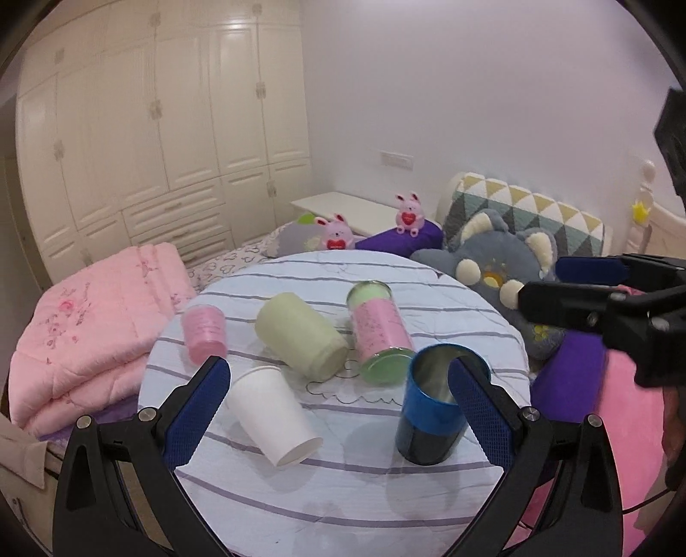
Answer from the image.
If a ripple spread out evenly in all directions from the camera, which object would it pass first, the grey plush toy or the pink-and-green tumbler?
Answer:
The pink-and-green tumbler.
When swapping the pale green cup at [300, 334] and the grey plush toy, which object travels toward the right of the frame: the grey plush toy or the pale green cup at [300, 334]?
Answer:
The pale green cup.
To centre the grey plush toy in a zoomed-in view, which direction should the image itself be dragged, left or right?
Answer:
Left.
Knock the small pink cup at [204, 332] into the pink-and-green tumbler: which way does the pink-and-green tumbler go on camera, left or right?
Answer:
Right.
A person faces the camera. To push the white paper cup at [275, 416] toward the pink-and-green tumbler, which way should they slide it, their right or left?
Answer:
Left.
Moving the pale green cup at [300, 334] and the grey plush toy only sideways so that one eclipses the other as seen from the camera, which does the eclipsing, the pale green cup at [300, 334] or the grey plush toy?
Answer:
The pale green cup.
